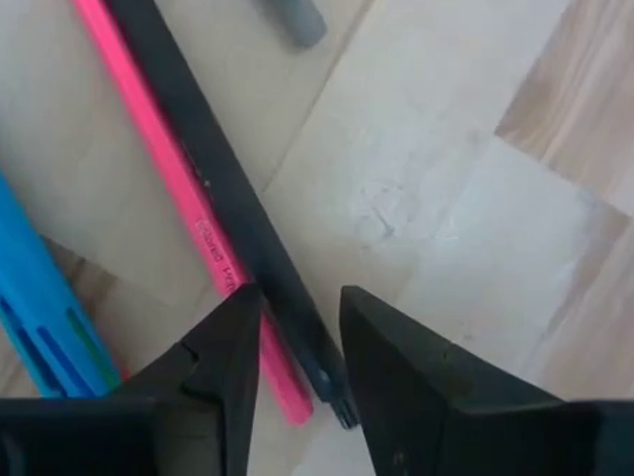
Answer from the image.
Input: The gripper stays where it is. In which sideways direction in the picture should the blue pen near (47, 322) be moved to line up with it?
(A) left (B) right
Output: B
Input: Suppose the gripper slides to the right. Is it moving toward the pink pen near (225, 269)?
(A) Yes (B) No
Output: B
